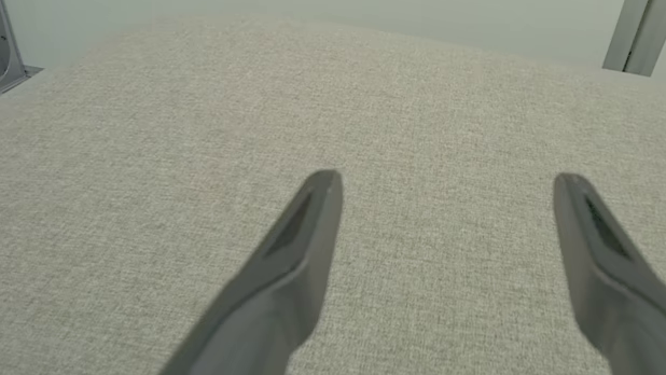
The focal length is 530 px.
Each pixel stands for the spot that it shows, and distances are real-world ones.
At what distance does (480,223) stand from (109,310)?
16.8 cm

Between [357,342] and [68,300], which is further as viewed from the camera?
[68,300]

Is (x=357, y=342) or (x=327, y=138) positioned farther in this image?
(x=327, y=138)

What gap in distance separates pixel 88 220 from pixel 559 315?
8.73 inches

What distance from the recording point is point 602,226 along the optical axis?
83mm

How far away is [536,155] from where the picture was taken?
0.303 m

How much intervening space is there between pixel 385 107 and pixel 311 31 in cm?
15.9

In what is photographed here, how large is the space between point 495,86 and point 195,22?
0.272 meters

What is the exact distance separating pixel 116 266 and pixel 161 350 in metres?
0.050

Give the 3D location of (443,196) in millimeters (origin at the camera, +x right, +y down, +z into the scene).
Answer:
(59, 5, 275)

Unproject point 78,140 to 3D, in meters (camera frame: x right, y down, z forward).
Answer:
(-0.143, -0.027, 0.326)

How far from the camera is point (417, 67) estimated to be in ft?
1.331

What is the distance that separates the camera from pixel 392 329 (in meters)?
0.217

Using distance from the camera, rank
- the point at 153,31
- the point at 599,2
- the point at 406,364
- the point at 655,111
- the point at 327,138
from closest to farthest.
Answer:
1. the point at 406,364
2. the point at 327,138
3. the point at 655,111
4. the point at 153,31
5. the point at 599,2

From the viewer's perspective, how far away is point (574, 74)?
1.357ft

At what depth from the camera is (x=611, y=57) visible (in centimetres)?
70.9

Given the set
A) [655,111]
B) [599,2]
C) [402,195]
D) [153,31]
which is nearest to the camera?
[402,195]

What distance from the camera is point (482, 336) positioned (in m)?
0.212

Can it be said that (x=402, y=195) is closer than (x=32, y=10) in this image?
Yes

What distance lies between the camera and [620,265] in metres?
0.074

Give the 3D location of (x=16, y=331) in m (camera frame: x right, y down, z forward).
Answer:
(-0.120, 0.055, 0.226)

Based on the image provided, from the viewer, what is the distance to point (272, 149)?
311 millimetres

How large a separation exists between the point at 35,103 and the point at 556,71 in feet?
1.266
